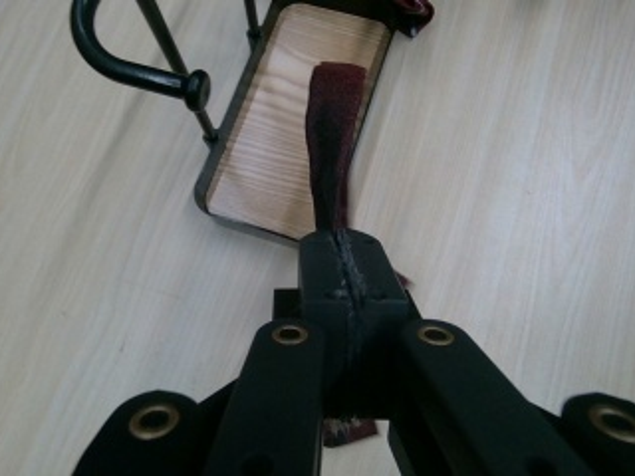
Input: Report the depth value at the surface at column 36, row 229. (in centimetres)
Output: Its depth is about 32.3 centimetres.
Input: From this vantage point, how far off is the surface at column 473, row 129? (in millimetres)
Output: Roughly 332 millimetres.
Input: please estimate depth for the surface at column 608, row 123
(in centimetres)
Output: About 33.0 centimetres from the camera.
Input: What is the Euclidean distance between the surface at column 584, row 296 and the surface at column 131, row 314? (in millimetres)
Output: They're about 316 millimetres apart.
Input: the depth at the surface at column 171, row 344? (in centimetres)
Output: About 29.9 centimetres from the camera.
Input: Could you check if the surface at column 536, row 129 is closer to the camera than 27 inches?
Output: Yes
